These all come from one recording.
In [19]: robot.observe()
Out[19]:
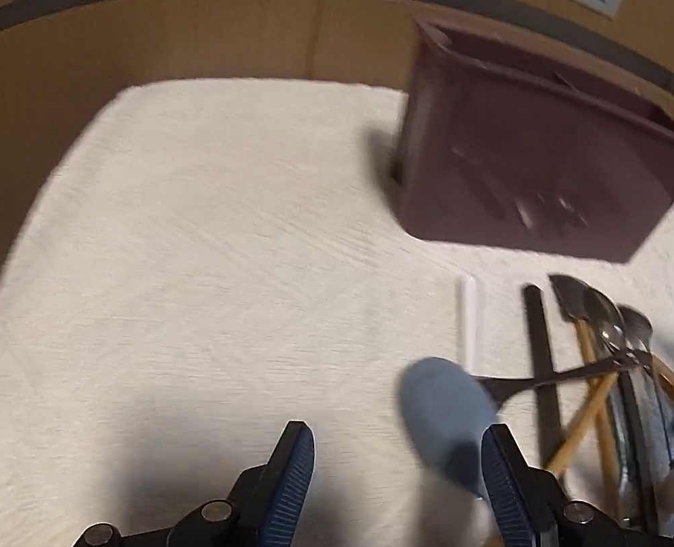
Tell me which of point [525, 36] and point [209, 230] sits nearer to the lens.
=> Point [209, 230].
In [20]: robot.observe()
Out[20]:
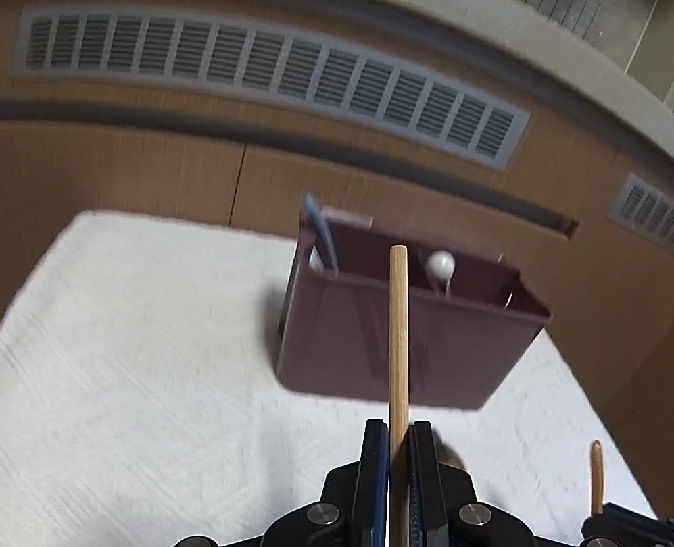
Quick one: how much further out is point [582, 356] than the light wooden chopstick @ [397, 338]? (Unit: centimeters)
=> 53.0 centimetres.
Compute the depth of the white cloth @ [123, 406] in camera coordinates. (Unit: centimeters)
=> 23.5 centimetres.
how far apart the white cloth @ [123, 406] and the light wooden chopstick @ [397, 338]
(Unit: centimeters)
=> 20.0 centimetres.
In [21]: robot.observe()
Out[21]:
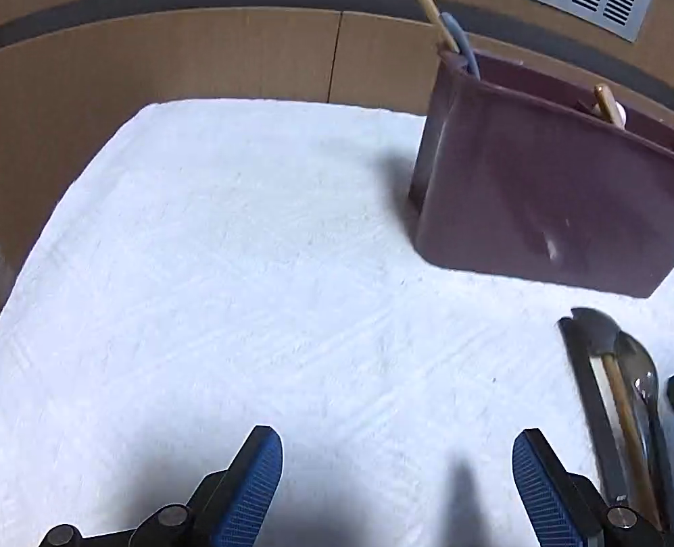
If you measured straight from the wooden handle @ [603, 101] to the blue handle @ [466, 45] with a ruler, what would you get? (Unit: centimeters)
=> 7.9 centimetres.
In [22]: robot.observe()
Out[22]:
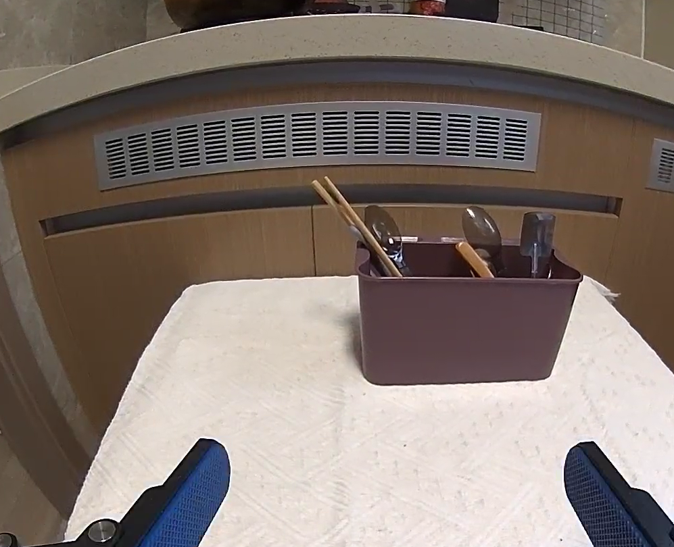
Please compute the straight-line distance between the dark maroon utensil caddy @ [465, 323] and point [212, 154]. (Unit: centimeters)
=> 37.0 centimetres.
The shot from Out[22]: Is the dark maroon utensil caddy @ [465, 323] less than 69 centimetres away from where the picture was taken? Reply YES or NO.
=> YES.
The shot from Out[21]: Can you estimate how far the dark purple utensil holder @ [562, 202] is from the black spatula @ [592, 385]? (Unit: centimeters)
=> 9.2 centimetres.
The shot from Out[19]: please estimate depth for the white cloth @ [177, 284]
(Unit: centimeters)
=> 17.3 centimetres.
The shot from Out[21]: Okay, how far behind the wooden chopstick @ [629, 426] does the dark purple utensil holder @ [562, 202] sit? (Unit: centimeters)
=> 3.3 centimetres.
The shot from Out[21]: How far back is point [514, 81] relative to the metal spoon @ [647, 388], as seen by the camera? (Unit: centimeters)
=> 4.7 centimetres.
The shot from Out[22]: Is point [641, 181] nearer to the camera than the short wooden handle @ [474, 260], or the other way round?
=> The short wooden handle @ [474, 260].
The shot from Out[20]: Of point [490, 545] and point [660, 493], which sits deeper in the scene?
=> Point [660, 493].
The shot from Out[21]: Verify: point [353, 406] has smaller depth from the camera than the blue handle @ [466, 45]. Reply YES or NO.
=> YES.
